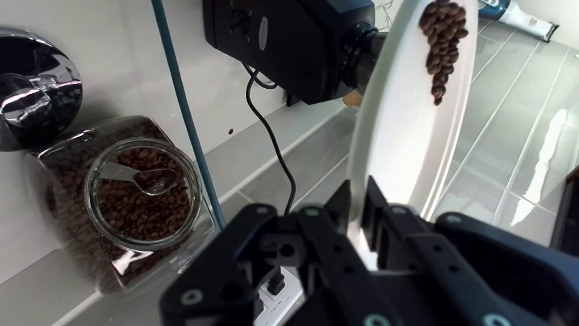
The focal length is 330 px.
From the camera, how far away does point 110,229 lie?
1.083ft

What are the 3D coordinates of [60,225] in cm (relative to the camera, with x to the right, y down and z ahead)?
(-24.8, 6.6, 35.6)

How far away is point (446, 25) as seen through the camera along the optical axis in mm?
181

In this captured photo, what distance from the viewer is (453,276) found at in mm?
84

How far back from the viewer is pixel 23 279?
46.5 cm

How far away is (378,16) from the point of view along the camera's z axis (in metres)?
0.965

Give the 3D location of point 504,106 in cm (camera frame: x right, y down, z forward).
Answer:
(61.7, -16.9, 96.5)

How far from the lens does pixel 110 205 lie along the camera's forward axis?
0.408 meters

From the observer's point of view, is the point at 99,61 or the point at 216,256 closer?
the point at 216,256

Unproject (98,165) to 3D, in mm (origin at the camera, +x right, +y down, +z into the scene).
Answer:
(-195, 1, 335)

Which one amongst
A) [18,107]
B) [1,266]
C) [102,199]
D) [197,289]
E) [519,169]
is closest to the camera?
[197,289]

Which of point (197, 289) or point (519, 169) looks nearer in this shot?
point (197, 289)

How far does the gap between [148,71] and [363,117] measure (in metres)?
0.406

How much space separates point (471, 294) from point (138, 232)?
457mm

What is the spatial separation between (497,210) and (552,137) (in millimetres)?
383

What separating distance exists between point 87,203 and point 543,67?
1.434 m

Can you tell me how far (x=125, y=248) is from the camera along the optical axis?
343mm

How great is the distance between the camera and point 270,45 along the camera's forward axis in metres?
0.429

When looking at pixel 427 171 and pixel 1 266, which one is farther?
pixel 1 266

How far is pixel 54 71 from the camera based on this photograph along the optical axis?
1.155ft

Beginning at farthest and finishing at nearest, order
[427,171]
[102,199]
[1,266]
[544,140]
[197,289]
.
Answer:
1. [544,140]
2. [1,266]
3. [102,199]
4. [427,171]
5. [197,289]

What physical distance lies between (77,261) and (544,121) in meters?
1.142

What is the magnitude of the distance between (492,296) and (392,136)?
13.0cm
